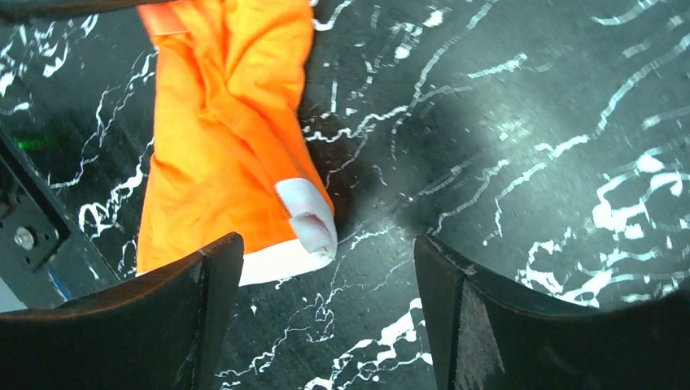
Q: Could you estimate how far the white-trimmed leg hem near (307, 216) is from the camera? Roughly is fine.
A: 16 centimetres
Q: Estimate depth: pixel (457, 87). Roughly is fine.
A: 18 centimetres
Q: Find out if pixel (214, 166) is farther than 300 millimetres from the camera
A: nope
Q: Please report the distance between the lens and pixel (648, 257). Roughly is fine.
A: 17 centimetres
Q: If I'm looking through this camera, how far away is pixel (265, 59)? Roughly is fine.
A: 19 centimetres
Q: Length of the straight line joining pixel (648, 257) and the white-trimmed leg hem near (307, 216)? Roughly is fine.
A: 17 centimetres
